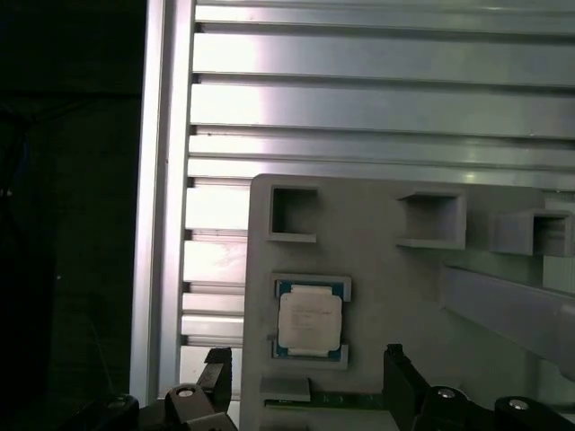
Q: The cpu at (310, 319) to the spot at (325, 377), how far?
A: 50 mm.
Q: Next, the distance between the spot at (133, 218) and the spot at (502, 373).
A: 1072 mm.
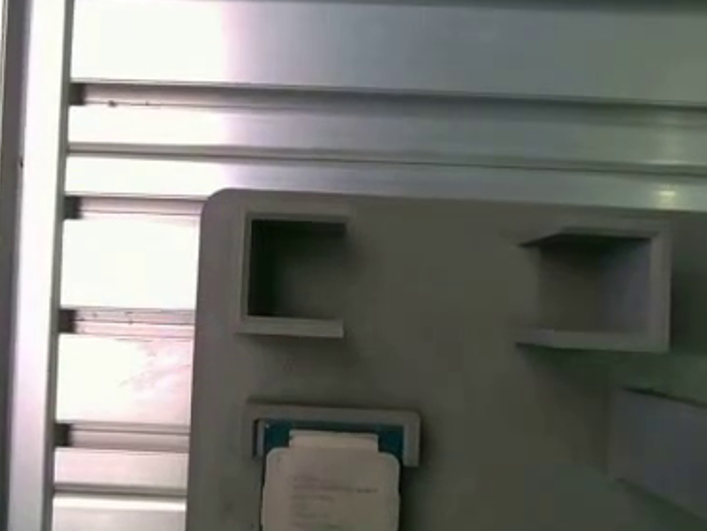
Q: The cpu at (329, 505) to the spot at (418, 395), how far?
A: 48 mm.
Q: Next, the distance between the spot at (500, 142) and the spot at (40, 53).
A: 165 mm.
